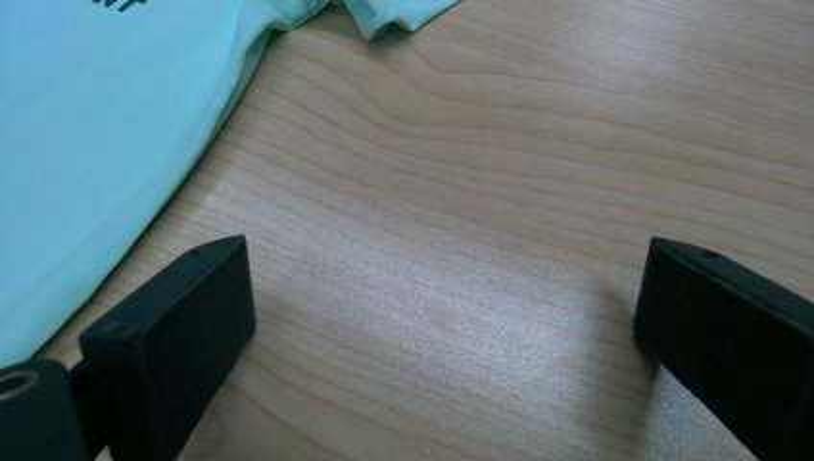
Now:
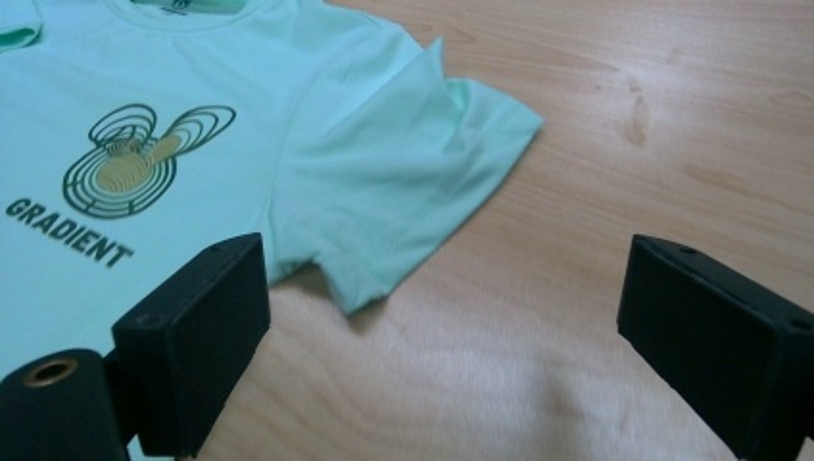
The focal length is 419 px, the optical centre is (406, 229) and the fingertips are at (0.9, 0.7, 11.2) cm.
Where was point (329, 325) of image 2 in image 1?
[355, 55]
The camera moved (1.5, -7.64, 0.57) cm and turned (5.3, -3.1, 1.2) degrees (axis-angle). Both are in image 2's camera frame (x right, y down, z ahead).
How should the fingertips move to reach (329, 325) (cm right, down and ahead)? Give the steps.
Match in image 1: (355, 55)
Lens distortion: small
Corrected for the turn = (355, 55) rotated by (-5.3, 3.1, -1.2) degrees = (376, 100)
Disparity in y = 100 − 325 = -225 px
Pixels from centre = 100 − 229 = -129 px
Depth = (focal length × move down − pixels from centre × move ahead) / disparity = (419 × (-7.64) − (-129) × 0.57) / (-225) = (-3201.16 − (-73.53)) / (-225) = -3127.63 / (-225) = 13.9 cm
Right of the camera = (x − centre x) × depth / focal length = (329 − 406) × 13.9 / 419 = -2.6 cm
Down from the camera = (y − centre y) × depth / focal length = (325 − 229) × 13.9 / 419 = 3.2 cm
Offset = (right, down, depth) − fingertips = (-2.6, 3.2, 13.9) − (0.9, 0.7, 11.2) = (-3.5, 2.5, 2.7) cm
Would the fingertips close on that exact spot? no
